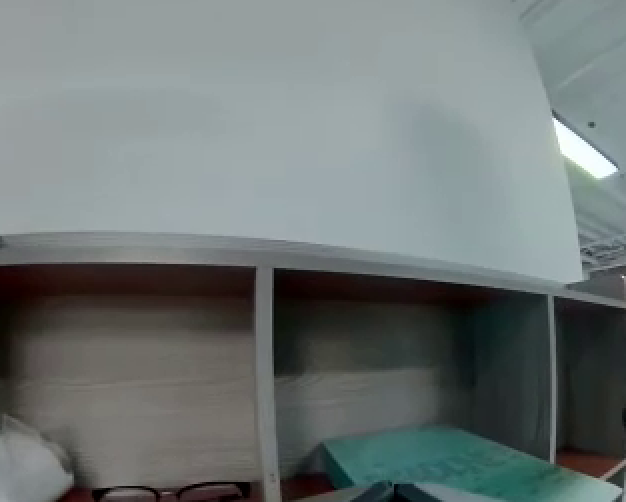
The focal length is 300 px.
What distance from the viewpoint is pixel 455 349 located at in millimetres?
366

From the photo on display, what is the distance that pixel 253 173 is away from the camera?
377 mm

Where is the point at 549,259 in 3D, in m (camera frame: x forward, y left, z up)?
(0.471, -0.441, 0.010)

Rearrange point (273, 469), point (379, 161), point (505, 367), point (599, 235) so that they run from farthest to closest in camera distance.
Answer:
point (599, 235), point (379, 161), point (505, 367), point (273, 469)

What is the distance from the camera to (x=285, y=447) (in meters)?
0.285

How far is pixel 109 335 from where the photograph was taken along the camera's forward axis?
286 mm

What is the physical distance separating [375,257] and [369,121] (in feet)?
0.692

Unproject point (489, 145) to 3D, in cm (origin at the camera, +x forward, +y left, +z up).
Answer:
(50.6, -30.8, 21.3)

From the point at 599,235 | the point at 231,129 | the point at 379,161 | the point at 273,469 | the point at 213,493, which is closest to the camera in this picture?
the point at 273,469

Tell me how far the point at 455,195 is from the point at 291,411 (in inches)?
15.32

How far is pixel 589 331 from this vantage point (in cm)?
38.1

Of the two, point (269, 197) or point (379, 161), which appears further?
point (379, 161)

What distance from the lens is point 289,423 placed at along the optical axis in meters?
0.295

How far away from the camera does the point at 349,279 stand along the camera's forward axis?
0.251 metres

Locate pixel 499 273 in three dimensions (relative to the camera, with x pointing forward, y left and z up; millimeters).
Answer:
(419, -289, -22)

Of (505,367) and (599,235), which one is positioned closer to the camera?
(505,367)

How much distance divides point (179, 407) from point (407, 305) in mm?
290

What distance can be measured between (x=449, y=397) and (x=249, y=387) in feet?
0.858

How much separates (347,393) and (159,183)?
32.1 cm

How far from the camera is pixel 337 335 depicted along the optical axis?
339mm

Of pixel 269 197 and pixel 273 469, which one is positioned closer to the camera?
pixel 273 469

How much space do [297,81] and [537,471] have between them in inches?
21.44

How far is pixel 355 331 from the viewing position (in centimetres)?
34.5
